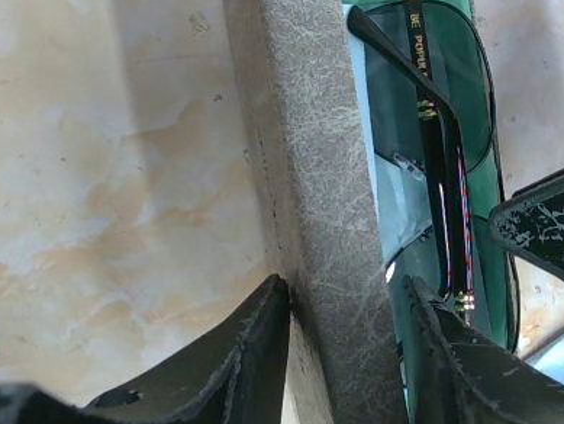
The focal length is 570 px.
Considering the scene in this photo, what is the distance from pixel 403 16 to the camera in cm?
17.6

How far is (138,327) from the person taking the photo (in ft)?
0.635

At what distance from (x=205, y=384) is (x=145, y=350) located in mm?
120

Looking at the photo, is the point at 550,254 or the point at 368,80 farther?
the point at 368,80

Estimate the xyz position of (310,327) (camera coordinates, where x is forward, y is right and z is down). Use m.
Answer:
(0.123, 0.006, 0.025)

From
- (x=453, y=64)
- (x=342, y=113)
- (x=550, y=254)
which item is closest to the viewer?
(x=342, y=113)

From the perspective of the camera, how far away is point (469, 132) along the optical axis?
18.6 centimetres

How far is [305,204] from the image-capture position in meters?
0.115

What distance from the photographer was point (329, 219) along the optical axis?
0.116m

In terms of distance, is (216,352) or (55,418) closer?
(55,418)

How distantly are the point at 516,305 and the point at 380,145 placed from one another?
7.2 cm

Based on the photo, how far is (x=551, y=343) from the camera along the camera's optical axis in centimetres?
21.8

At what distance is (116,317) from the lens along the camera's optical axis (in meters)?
0.192

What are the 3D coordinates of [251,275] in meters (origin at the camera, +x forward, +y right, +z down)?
(0.199, -0.010, 0.022)

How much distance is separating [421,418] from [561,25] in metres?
0.178

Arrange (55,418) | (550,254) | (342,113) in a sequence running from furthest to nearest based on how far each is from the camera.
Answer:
1. (550,254)
2. (342,113)
3. (55,418)

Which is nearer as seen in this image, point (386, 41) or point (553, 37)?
point (386, 41)

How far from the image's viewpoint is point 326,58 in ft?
0.376

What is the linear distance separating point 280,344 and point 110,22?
122mm

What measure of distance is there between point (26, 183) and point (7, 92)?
2.9cm

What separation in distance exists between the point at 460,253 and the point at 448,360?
0.090 metres

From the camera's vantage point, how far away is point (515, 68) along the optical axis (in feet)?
0.694

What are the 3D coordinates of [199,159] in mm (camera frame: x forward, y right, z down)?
(194, -27, -18)
